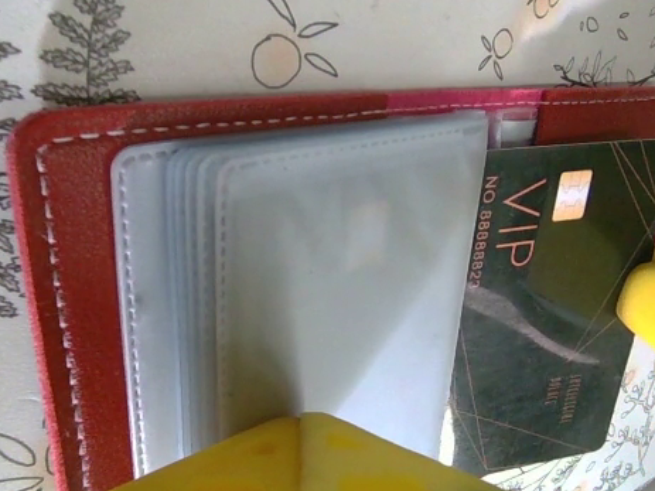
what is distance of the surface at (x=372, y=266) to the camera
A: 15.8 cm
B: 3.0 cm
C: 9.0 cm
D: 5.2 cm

C: 9.0 cm

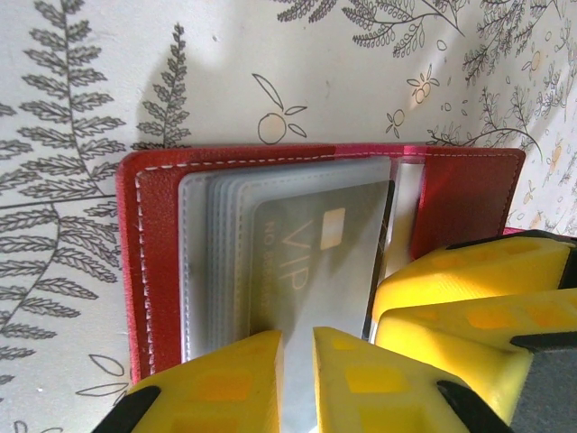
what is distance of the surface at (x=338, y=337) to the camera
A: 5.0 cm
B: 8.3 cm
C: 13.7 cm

B: 8.3 cm

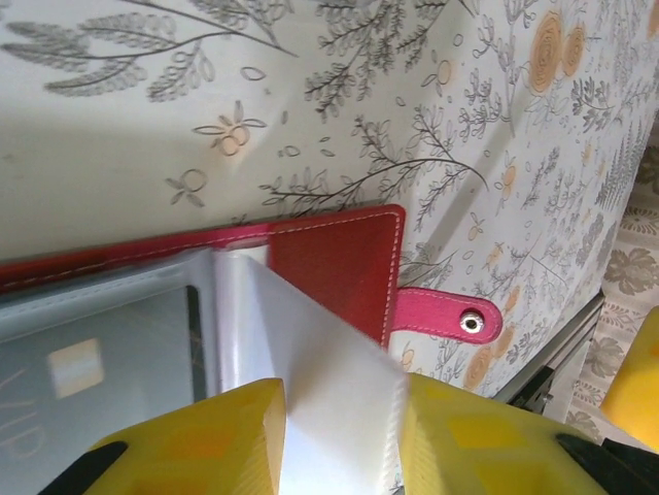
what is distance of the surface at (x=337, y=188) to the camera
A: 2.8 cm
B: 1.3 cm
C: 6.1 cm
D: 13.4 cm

D: 13.4 cm

